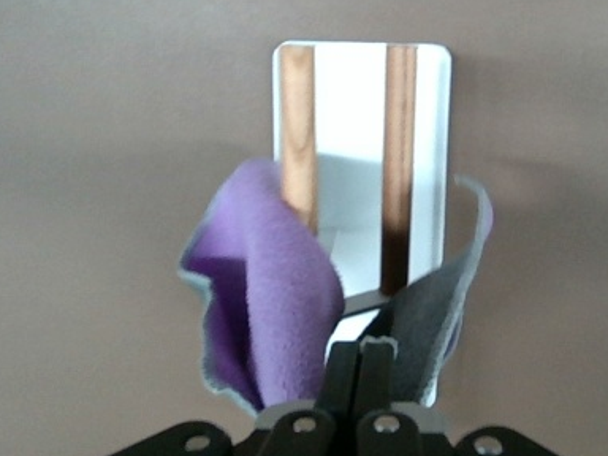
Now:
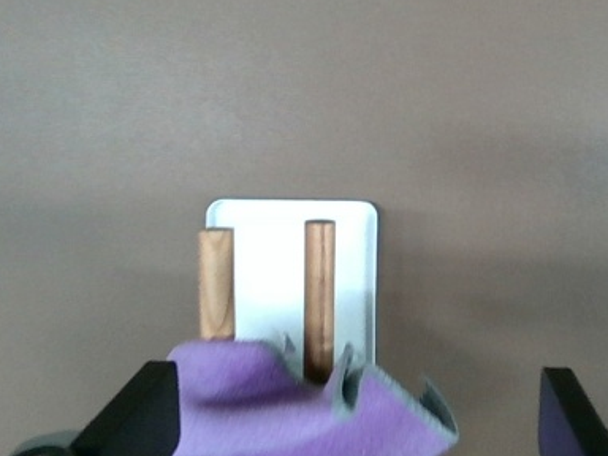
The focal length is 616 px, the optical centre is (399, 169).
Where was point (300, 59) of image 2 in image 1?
out of view
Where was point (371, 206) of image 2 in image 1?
[445, 50]
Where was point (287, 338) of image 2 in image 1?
[355, 185]
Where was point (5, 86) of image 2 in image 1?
out of view
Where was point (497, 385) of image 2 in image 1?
[568, 240]
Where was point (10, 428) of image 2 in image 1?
[89, 266]
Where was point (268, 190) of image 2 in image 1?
[336, 33]
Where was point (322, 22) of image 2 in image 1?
out of view
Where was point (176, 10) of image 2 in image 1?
out of view
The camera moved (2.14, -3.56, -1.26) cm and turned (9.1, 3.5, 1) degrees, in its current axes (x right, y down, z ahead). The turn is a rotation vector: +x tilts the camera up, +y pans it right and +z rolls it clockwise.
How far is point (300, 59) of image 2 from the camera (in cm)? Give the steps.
Same point in image 1: out of view, so can't triangulate
Depth by eye ≈ 38.7 cm
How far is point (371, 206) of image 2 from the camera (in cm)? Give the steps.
Same point in image 1: (445, 50)
Lens distortion: small
Corrected for the turn = (445, 50) rotated by (-9.1, -3.5, -1) degrees = (406, 149)
Disparity in y = 149 - 206 = -57 px
Pixels from centre = 149 - 169 = -20 px
Depth = (focal length · move down - pixels from centre · move ahead) / disparity = (616 · (-3.56) - (-20) · (-1.26)) / (-57) = (-2192.96 - 25.2) / (-57) = -2218.16 / (-57) = 38.9 cm
